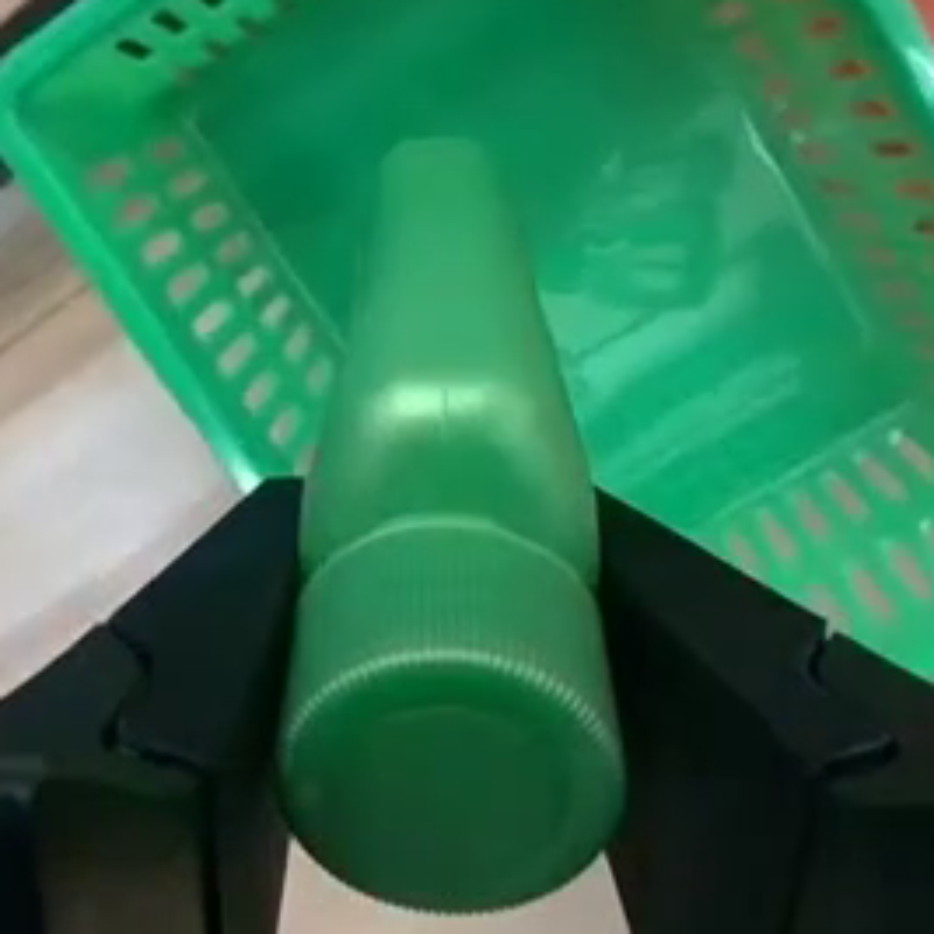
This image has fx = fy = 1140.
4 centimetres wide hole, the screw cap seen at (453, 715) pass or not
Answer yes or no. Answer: yes
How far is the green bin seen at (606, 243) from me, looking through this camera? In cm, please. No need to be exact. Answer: 21
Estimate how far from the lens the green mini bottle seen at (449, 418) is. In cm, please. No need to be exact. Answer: 9
